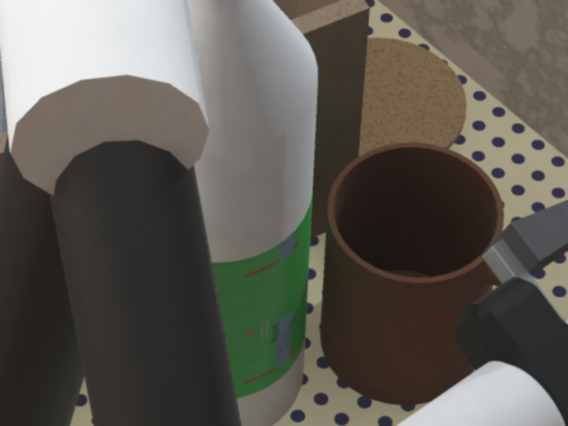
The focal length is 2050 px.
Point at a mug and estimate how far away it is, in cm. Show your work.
Location: (405, 235)
Opposite edges: (405, 405), (420, 143)
Apparent size = sqrt((420 - 405)**2 + (405 - 143)**2) = 262 px
Physical size ~ 13.7 cm
Distance from the camera = focal length * physical size / apparent size = 2050 * 13.7 / 262 = 107.2 cm
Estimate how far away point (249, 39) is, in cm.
83.6
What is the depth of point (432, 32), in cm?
148.5
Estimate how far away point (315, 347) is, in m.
1.073
